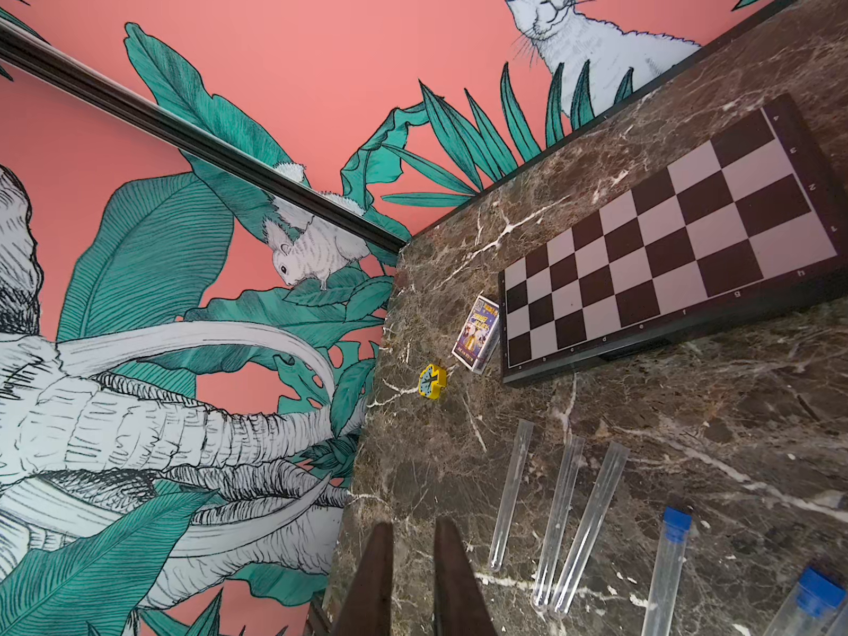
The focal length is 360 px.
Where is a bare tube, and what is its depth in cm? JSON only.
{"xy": [592, 520], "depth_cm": 30.6}
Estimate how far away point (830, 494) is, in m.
0.21
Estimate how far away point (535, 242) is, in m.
0.47
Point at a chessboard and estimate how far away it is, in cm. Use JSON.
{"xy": [736, 239], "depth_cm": 25.6}
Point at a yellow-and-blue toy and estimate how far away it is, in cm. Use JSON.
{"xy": [433, 382], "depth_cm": 54.8}
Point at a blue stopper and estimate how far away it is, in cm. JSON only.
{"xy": [677, 520], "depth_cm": 25.4}
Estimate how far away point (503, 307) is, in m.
0.44
